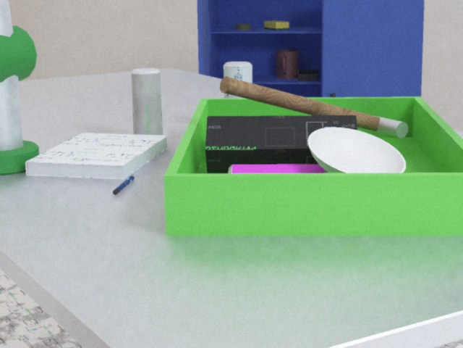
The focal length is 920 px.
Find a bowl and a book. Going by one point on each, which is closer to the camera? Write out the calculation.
Bowl: pixel (354, 152), depth ≈ 128.6 cm
Book: pixel (98, 156), depth ≈ 147.8 cm
Compare the depths: 128.6 < 147.8
Answer: bowl
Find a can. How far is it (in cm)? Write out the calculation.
Pixel: (147, 101)
Edge pixels: (145, 68), (147, 134)
Span in pixels = √((147 - 145)² + (134 - 68)²) = 66 px
Actual span ≈ 11.7 cm
Distance from the camera = focal length · actual span / span in pixels = 920 · 11.7 / 66 = 163.1 cm
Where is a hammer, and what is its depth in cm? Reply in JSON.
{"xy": [309, 106], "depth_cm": 145.4}
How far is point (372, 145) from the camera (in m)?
1.288
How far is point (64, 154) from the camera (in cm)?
149.8
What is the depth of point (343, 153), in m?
1.282
